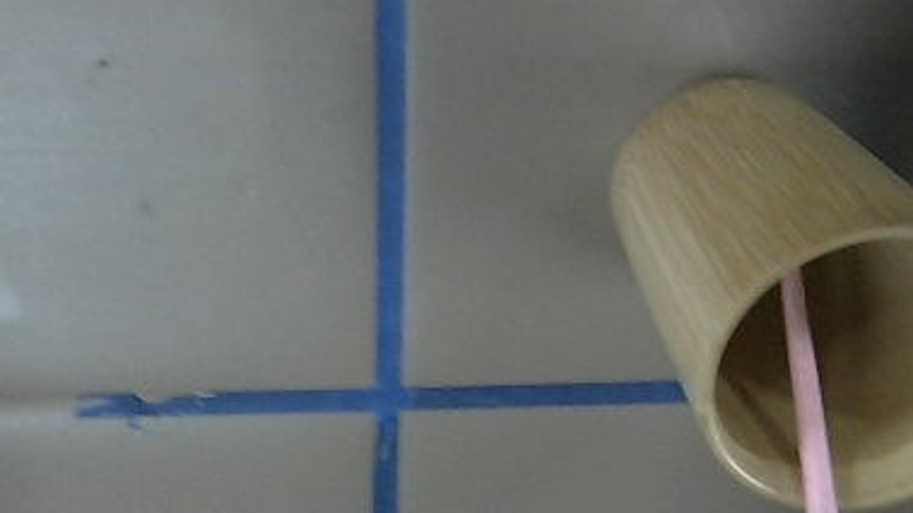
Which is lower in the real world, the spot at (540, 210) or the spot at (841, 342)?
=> spot at (540, 210)
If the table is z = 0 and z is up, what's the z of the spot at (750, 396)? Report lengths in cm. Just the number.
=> 8.6
